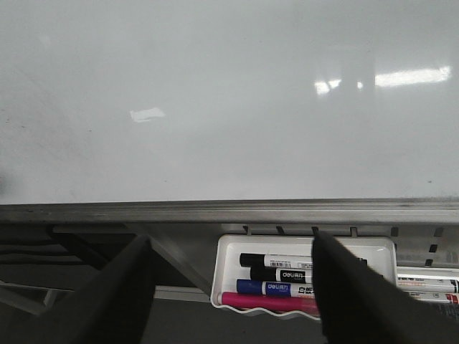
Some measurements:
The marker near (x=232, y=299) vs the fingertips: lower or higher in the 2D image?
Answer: lower
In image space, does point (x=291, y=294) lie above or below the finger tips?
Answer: below
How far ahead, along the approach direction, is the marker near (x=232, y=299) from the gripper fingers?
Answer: 0.232 m
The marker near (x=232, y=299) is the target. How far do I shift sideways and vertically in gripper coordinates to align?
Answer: right: 0.002 m and down: 0.221 m
